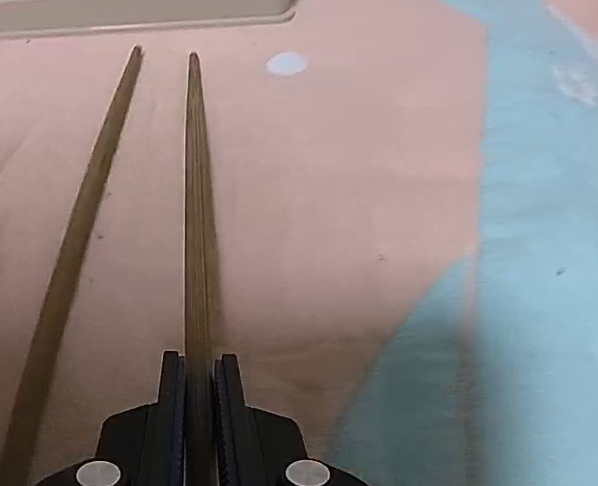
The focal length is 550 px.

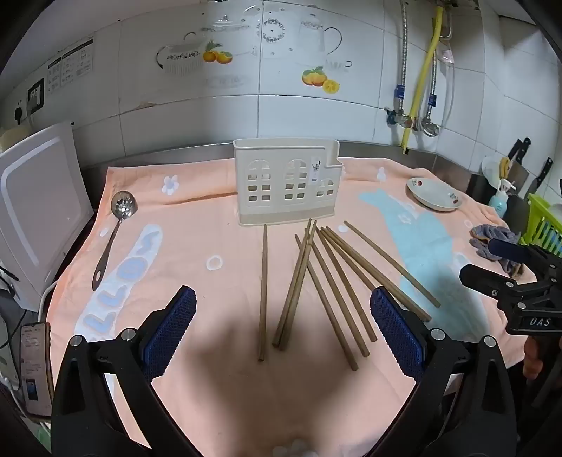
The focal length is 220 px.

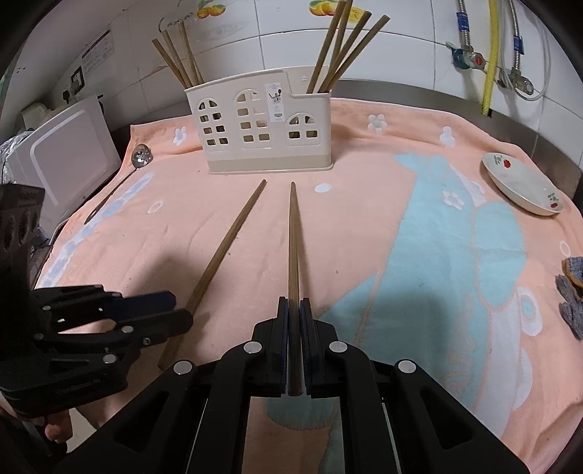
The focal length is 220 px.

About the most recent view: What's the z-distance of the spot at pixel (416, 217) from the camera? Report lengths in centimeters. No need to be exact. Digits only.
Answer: 21
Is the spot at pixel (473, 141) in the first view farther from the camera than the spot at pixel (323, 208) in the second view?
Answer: no
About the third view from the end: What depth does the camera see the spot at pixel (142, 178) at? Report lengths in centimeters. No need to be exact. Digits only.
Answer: 20
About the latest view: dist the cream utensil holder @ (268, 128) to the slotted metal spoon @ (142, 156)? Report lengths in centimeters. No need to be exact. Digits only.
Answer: 38
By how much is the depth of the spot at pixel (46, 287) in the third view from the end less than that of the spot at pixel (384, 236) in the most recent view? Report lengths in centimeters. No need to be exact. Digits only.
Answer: 3
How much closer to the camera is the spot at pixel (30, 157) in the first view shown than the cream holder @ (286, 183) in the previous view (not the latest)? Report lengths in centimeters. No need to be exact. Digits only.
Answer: 15
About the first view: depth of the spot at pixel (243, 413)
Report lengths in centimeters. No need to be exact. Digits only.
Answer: 10
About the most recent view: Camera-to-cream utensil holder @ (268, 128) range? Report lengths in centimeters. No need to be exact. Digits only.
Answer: 25
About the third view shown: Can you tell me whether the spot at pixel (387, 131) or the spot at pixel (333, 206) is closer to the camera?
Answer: spot at pixel (333, 206)
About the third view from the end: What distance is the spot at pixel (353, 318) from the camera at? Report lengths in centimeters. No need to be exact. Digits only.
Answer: 17
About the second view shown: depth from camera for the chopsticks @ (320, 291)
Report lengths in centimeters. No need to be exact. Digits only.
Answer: 27
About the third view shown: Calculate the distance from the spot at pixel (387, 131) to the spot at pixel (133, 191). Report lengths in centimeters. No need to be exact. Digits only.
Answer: 49
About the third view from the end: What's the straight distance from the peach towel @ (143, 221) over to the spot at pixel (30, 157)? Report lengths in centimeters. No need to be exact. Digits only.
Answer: 6
